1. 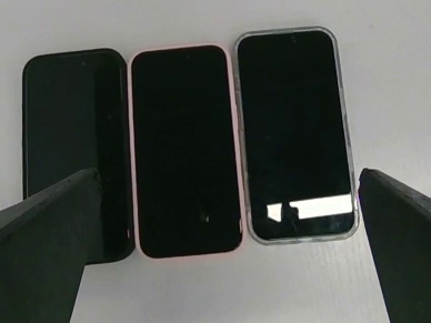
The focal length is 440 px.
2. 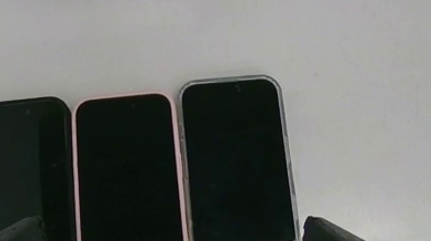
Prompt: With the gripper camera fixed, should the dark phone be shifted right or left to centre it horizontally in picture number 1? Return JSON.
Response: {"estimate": "right"}

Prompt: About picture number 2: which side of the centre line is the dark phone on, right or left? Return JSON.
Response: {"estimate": "left"}

